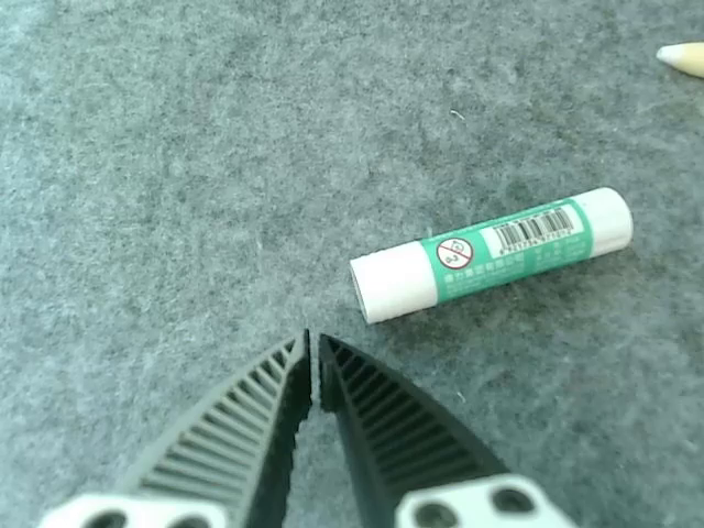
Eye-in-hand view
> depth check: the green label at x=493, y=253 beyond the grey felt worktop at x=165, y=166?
No
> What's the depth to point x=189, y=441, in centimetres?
9.1 centimetres
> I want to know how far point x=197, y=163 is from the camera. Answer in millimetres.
167 millimetres
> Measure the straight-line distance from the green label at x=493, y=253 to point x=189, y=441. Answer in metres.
0.091 metres
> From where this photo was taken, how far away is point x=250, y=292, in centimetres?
15.6 centimetres
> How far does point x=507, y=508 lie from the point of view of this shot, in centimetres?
7.3 centimetres
